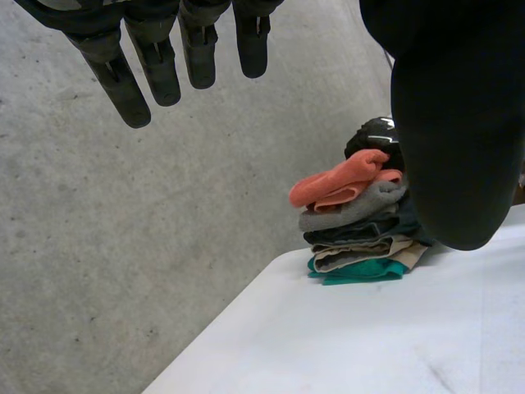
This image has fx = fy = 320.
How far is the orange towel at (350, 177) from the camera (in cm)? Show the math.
Physical size ~ 19.6 cm
Edges: (295, 206), (388, 158)
Size in pixels = sqrt((388 - 295)**2 + (206 - 158)**2) = 105 px
Depth = focal length * physical size / size in pixels = 320 * 19.6 / 105 = 59.7 cm
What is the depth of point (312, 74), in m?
1.45
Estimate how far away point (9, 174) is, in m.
0.53
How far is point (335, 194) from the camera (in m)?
0.58
